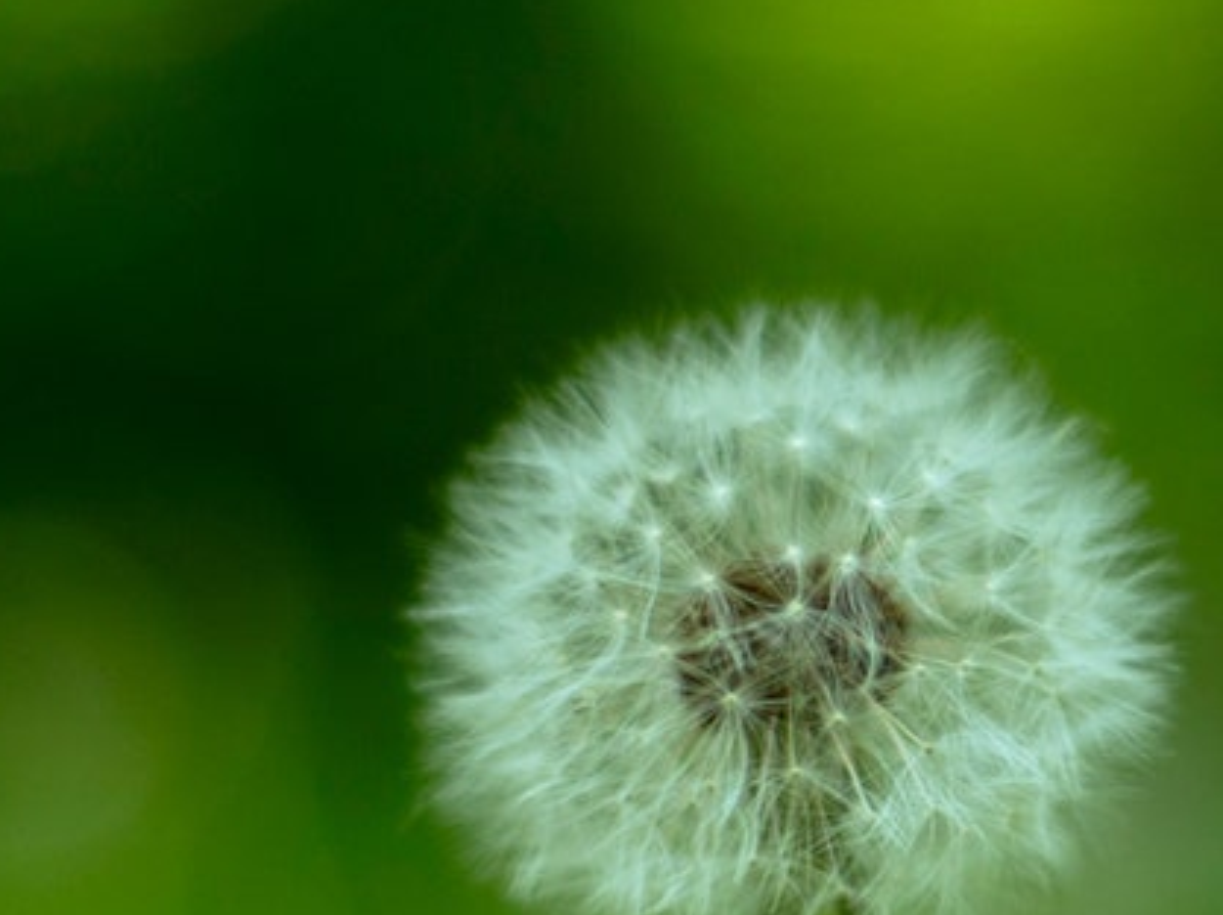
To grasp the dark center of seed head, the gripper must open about 14mm.
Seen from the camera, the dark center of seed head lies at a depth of 159mm.
